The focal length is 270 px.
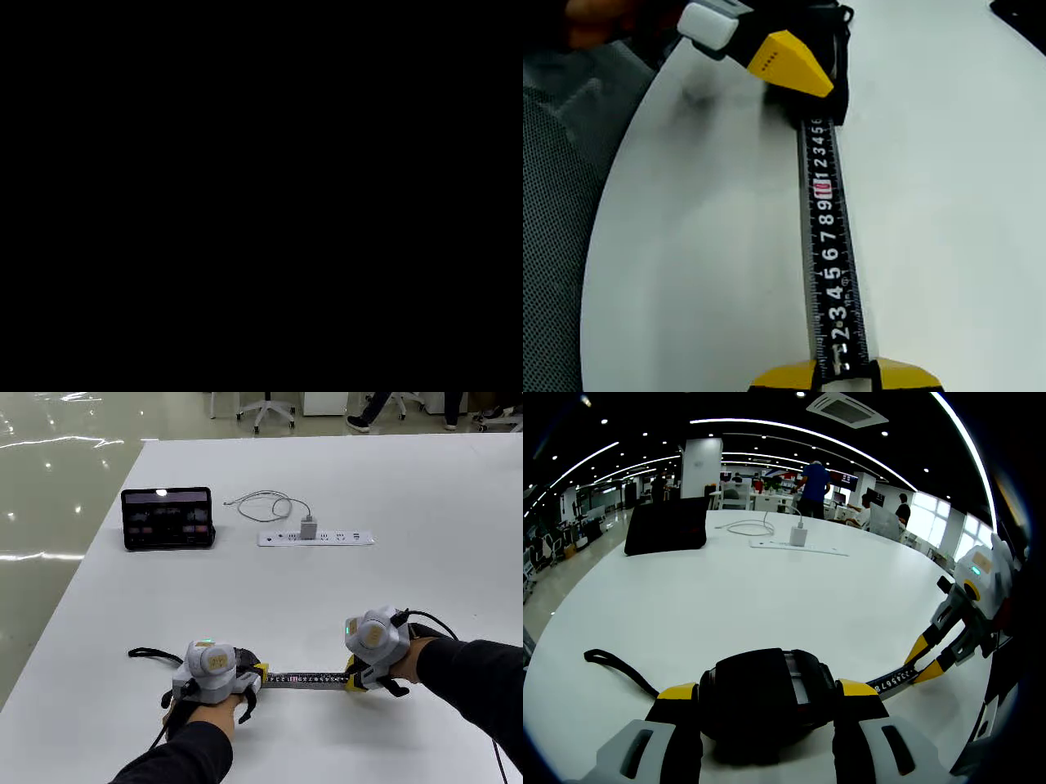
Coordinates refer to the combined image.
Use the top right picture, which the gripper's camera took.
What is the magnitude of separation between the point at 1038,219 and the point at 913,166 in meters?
0.100

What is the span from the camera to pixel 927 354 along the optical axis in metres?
0.106

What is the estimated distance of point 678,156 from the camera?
21.2 centimetres

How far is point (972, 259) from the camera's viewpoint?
0.411 feet

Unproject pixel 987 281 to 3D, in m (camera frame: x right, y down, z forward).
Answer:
(0.111, 0.045, 0.117)

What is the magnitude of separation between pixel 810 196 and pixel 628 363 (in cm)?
16.1

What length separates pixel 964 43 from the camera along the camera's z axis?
25.2 centimetres

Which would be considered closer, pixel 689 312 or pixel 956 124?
pixel 689 312

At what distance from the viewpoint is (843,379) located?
9.8 cm

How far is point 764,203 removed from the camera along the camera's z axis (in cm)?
17.1

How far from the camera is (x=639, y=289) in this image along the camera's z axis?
15.8 cm

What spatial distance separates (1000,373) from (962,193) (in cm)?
11.4

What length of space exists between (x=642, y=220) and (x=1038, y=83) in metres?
0.430

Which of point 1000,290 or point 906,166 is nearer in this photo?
point 1000,290

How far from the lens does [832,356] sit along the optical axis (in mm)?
104

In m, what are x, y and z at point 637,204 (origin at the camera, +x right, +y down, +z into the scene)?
(-0.117, 0.003, 0.196)

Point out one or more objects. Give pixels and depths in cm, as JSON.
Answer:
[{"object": "blade", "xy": [829, 238], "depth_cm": 13.8}]

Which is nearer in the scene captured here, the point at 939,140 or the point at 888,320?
the point at 888,320
